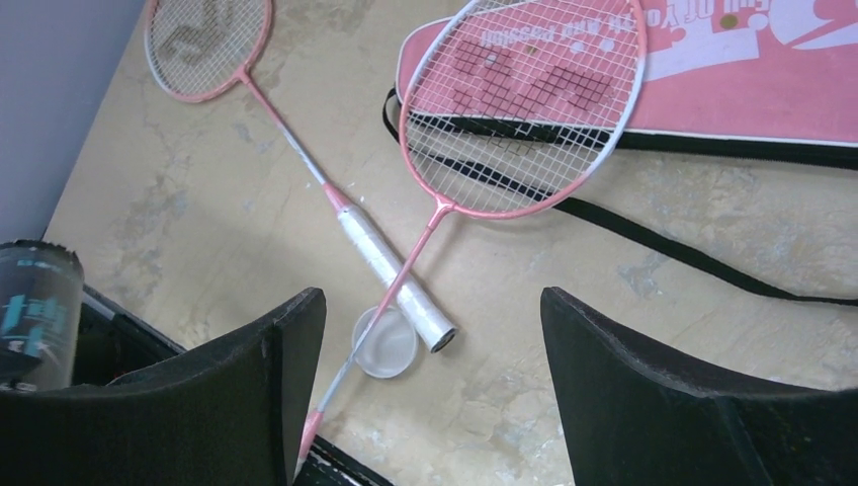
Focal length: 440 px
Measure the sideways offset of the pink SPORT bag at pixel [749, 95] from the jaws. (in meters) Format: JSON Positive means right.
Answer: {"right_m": 0.229}
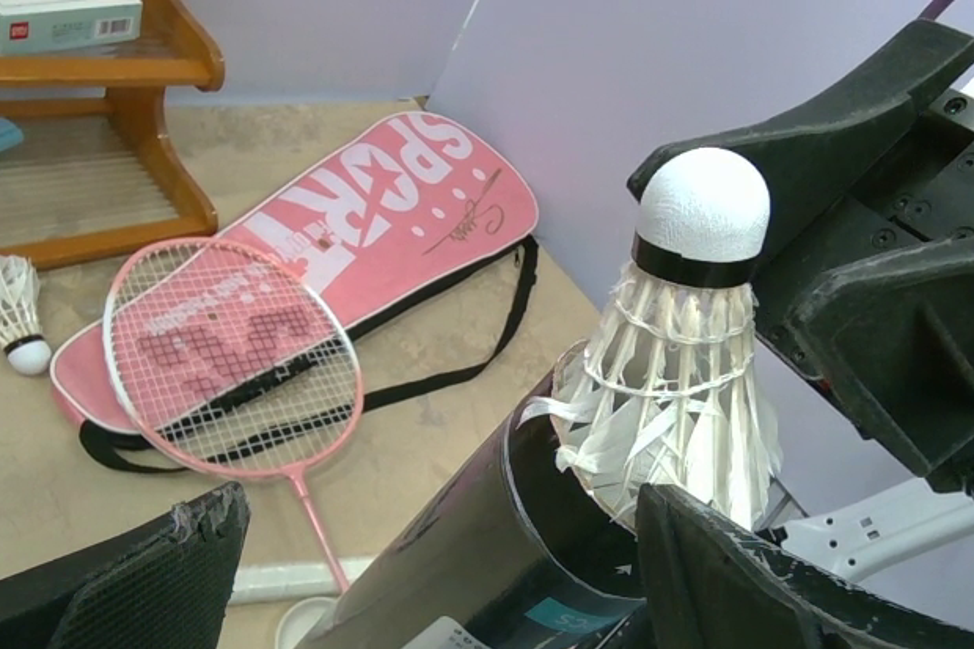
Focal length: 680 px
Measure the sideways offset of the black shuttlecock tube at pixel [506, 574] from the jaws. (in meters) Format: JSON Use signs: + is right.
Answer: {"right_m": 0.012}
